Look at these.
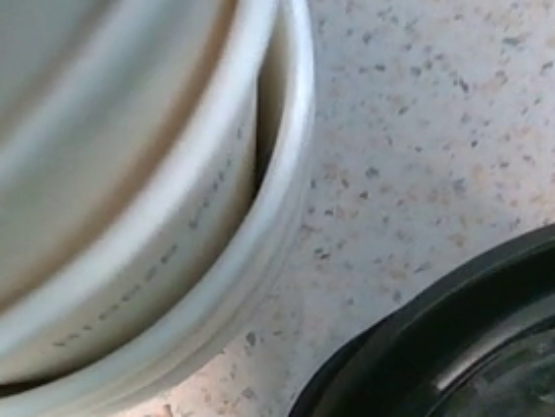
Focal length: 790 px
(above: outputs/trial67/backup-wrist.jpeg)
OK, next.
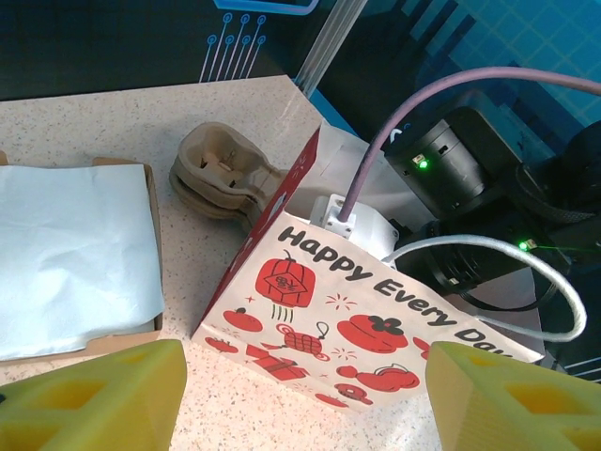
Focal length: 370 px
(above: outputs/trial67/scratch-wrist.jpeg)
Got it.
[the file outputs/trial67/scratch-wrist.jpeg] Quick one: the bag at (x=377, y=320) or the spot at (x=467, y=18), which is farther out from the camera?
The spot at (x=467, y=18)
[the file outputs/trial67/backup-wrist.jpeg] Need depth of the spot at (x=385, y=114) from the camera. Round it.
Roughly 22 centimeters
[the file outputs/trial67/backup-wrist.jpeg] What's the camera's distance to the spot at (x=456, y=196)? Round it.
Roughly 21 centimeters
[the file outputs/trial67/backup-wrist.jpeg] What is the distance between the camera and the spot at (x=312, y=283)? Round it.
Roughly 21 centimeters
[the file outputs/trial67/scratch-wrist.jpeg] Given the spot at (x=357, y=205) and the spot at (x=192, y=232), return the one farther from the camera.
The spot at (x=192, y=232)
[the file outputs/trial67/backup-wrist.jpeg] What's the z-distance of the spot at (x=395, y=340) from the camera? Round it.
Roughly 8 centimeters
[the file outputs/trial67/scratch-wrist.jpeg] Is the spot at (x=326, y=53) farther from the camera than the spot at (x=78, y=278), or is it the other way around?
The spot at (x=326, y=53)
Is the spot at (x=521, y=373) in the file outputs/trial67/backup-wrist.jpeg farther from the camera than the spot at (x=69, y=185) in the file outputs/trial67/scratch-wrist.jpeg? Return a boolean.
False
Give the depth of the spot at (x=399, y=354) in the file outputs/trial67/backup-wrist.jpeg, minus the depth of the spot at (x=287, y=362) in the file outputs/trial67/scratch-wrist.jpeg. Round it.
-29 centimeters
